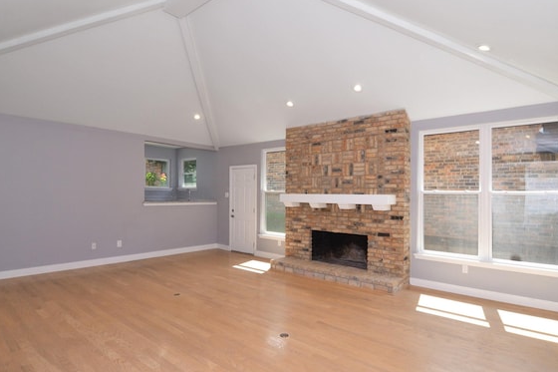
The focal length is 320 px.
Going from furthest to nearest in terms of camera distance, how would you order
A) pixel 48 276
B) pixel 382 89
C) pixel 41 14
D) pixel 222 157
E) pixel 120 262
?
1. pixel 222 157
2. pixel 120 262
3. pixel 48 276
4. pixel 382 89
5. pixel 41 14

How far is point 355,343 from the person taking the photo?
285cm

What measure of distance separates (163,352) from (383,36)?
388 centimetres

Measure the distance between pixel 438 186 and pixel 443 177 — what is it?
0.48 feet

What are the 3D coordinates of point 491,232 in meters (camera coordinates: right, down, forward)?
(2.84, 0.63, 4.10)

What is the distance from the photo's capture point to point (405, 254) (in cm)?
461

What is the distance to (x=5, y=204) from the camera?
198 inches

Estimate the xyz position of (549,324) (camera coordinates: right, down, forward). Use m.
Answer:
(2.88, 1.47, 3.21)

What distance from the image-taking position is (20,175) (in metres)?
5.16

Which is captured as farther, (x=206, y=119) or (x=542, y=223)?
(x=206, y=119)

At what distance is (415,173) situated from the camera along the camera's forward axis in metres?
4.69

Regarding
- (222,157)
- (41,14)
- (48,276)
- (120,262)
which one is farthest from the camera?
(222,157)

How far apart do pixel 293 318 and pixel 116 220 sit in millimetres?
4299

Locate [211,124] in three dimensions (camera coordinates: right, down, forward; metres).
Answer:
(-1.41, -1.30, 6.82)

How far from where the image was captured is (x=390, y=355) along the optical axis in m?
2.63

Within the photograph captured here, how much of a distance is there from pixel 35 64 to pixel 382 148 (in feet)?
16.2

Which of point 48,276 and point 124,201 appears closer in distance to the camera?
point 48,276

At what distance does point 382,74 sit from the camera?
408 centimetres

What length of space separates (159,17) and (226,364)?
13.4 feet

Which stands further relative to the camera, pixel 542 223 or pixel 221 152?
pixel 221 152

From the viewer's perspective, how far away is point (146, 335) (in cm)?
306

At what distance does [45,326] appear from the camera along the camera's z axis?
3.28 m

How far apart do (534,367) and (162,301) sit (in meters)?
3.86
